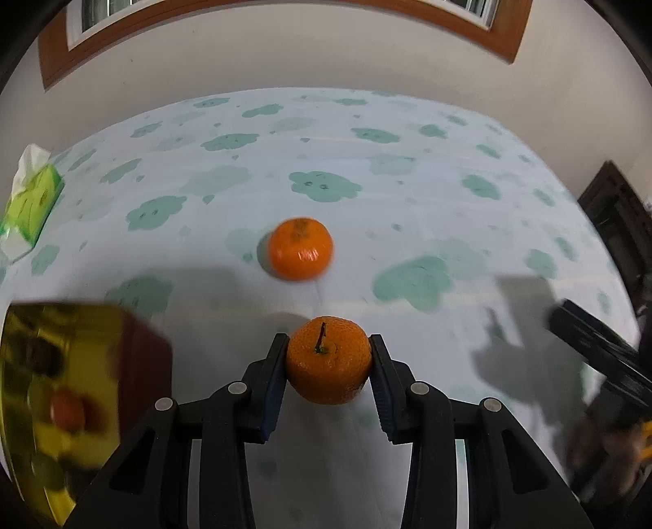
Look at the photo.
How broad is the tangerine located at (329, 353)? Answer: 3.4 cm
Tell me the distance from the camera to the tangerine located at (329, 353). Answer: 9.2 cm
